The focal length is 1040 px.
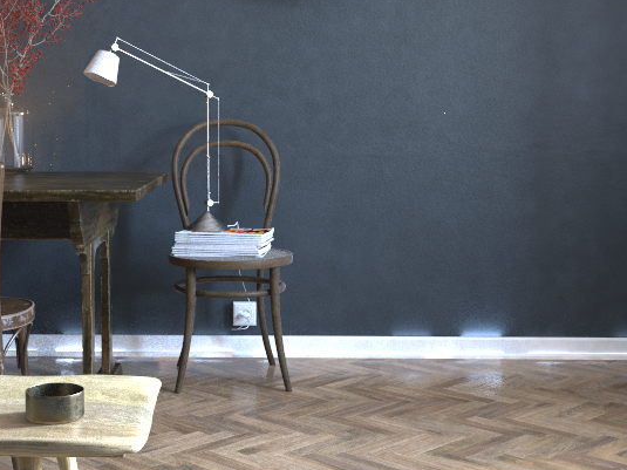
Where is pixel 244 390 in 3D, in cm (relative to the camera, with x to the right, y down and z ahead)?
(-24, 53, 353)

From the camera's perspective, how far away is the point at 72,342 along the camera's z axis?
401 cm

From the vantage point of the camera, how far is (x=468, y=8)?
3.98 m

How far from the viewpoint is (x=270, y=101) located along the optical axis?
3980 mm

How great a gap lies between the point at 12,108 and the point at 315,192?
1.19m

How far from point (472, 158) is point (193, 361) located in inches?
51.9

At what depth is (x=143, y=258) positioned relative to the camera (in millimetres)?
4015

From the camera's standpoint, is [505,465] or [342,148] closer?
[505,465]

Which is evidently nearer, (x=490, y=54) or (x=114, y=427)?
(x=114, y=427)

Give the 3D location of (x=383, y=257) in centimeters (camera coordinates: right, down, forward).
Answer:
(27, 8, 407)

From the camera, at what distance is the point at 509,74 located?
4020 millimetres

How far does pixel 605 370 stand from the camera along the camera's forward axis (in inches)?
155

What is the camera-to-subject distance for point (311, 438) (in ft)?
9.88

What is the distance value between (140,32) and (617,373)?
85.3 inches

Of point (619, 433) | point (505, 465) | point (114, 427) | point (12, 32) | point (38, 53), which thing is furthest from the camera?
point (38, 53)

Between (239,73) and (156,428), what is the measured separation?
1.50m

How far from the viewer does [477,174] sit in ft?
13.3

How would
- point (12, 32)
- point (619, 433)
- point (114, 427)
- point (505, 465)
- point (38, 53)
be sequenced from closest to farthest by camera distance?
point (114, 427)
point (505, 465)
point (619, 433)
point (12, 32)
point (38, 53)

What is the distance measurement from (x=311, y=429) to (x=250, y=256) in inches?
27.2

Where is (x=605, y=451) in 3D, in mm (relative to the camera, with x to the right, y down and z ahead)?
(796, 593, 2967)

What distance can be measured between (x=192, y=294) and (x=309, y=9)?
122 centimetres

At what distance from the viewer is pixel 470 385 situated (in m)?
3.68

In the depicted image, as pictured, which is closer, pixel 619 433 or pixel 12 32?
pixel 619 433
